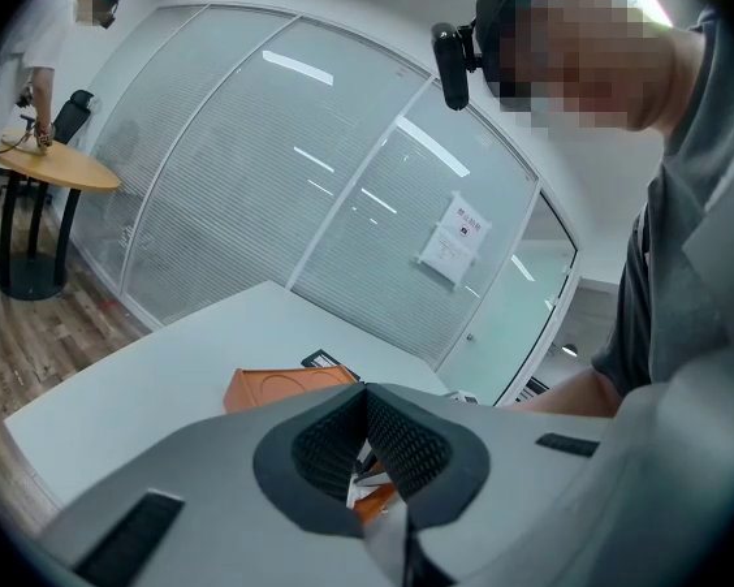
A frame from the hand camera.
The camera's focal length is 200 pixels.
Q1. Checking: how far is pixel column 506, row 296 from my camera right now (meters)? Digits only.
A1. 1.286

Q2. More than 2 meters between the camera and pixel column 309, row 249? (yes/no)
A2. No.

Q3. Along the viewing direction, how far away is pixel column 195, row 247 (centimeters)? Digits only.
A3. 86.0

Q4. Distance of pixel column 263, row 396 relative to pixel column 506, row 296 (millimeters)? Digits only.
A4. 1584

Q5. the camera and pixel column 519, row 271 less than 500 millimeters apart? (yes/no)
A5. No.

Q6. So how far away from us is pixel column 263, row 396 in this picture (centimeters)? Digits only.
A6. 25.3

